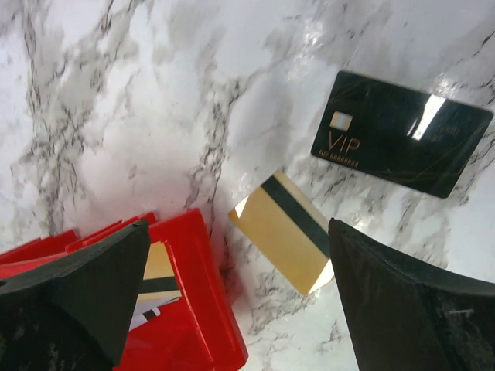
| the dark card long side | 0.085 m |
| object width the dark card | 0.053 m |
